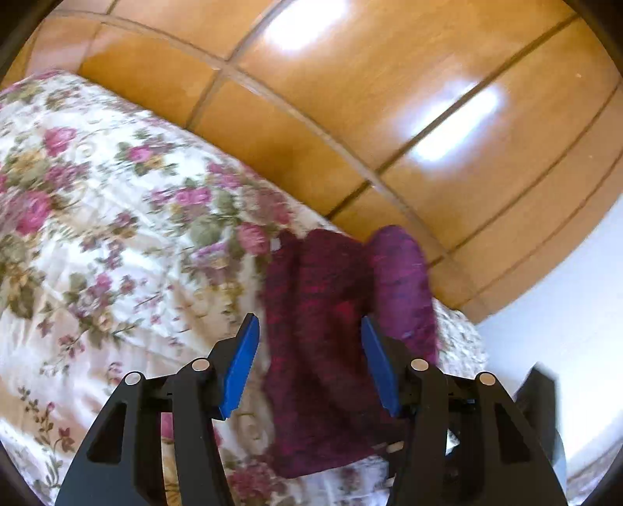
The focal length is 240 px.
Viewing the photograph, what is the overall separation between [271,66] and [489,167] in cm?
57.2

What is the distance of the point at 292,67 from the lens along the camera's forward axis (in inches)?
13.16

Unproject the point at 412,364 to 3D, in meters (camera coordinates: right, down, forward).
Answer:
(0.036, 0.036, 0.074)

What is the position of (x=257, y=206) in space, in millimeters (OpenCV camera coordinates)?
(-83, -86, 365)

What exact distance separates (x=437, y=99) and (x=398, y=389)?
0.537m

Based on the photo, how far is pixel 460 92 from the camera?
341mm

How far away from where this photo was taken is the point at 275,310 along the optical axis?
0.858 ft

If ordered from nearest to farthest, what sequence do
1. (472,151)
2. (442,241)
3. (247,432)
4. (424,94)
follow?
1. (247,432)
2. (424,94)
3. (472,151)
4. (442,241)

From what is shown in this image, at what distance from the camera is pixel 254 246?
1.061ft

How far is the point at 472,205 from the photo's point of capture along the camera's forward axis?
56.3cm

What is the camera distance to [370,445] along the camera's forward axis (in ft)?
0.476

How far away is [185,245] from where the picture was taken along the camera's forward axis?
24.8cm

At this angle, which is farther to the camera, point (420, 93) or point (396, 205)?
point (396, 205)

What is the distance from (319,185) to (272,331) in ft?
1.255

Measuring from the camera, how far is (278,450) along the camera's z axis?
176mm

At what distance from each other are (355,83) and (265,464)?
577 millimetres

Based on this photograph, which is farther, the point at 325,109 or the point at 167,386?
the point at 325,109
